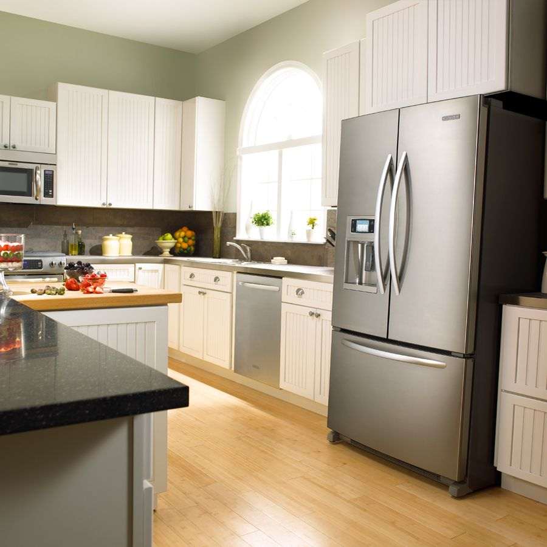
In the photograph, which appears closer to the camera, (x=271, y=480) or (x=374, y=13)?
(x=271, y=480)

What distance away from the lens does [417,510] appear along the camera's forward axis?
253cm

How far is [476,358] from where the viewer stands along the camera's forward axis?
2.70 meters

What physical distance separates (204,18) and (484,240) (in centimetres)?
360

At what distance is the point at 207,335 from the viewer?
16.0ft

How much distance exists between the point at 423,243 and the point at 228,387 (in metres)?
2.20

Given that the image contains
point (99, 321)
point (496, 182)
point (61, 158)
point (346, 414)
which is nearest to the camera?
point (99, 321)

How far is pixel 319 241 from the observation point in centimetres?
459

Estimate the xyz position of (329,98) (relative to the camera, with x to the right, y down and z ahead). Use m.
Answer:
(0.36, -1.12, 3.88)

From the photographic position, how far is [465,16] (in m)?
2.83

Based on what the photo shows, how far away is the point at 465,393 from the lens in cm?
268

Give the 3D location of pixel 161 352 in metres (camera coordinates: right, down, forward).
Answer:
(-0.45, 0.32, 2.45)

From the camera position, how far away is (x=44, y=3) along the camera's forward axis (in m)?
4.98

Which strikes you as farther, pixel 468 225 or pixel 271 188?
pixel 271 188

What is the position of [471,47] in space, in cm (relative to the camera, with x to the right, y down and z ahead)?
(91, -105, 281)

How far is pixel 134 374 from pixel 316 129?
13.4ft

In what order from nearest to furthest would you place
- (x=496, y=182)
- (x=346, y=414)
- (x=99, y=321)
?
(x=99, y=321) < (x=496, y=182) < (x=346, y=414)

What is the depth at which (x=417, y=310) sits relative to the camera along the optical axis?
2.82 metres

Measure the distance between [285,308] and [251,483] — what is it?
1.44m

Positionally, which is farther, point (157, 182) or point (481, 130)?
point (157, 182)

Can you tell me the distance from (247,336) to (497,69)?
2471mm

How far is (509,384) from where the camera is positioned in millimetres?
2738

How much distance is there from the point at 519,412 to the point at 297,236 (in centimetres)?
262
